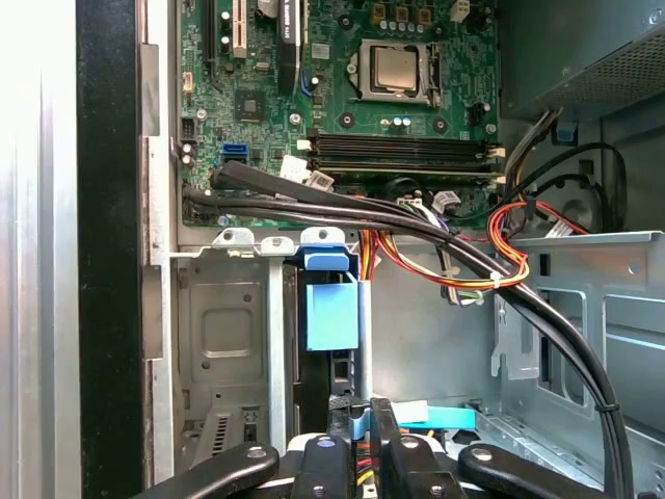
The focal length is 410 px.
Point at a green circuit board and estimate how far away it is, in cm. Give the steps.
Position in the image: (338, 25)
Endpoints: (181, 94), (497, 94)
Span in the image = 497 − 181 = 316 px
Real span ≈ 24.5 cm
Distance = focal length × real span / span in the image = 410 × 24.5 / 316 = 31.8 cm
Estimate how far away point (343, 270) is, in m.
0.164
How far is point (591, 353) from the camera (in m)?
0.218
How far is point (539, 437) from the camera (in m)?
0.285
